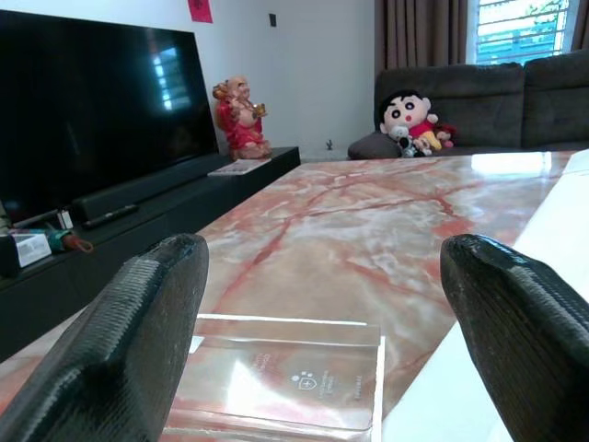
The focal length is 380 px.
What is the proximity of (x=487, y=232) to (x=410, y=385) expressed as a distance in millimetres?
267

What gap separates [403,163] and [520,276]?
2.606 feet

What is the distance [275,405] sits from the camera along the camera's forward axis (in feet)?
0.804

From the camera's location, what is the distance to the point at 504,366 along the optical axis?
0.072m

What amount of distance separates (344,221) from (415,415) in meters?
0.338

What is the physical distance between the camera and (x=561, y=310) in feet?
0.200

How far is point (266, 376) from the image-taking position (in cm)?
27.1

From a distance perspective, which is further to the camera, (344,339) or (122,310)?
(344,339)

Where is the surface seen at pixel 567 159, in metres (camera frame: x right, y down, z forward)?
(0.516, -0.106, 0.678)

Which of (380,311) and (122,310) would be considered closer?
(122,310)

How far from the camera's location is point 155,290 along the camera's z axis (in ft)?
0.220

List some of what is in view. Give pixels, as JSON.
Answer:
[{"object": "clear plastic package", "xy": [285, 378]}]

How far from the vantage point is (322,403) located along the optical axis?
0.241 m

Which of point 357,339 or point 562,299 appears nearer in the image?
point 562,299

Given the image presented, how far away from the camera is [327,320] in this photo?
0.322m

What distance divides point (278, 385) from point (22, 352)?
0.846 feet

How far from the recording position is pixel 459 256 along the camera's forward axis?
91 mm

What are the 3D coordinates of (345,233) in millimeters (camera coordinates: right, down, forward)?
(73, 21, 496)
